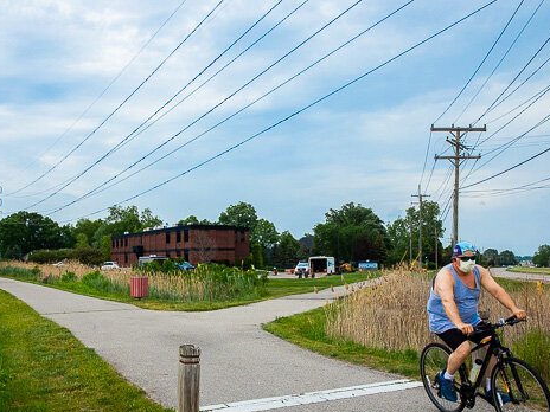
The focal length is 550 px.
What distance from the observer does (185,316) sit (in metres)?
15.4

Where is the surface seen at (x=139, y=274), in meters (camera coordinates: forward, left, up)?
(25.04, 6.23, -3.16)

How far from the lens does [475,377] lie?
5346 mm

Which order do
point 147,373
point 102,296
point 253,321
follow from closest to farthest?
point 147,373, point 253,321, point 102,296

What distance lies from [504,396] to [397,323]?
5612 mm

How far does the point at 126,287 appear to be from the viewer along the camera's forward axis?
24.4 m

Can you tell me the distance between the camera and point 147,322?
13693 millimetres

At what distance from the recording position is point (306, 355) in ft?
30.8

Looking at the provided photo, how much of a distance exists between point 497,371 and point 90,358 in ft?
20.9

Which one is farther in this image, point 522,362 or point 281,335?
point 281,335

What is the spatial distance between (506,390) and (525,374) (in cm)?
26

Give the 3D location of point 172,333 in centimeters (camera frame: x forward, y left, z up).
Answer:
(1184, 224, -279)

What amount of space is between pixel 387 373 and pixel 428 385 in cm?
193

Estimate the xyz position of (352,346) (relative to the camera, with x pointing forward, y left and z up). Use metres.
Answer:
(10.47, -1.49, -2.70)

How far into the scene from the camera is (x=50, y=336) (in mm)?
11084

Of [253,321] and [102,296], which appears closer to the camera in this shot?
[253,321]

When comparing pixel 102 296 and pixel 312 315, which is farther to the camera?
pixel 102 296

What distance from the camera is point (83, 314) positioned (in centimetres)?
1560

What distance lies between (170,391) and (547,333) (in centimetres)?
572

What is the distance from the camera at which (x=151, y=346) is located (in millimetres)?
10117

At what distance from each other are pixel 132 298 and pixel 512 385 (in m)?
17.9

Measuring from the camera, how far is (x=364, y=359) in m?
8.93

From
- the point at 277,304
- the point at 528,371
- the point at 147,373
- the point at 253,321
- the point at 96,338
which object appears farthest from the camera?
the point at 277,304
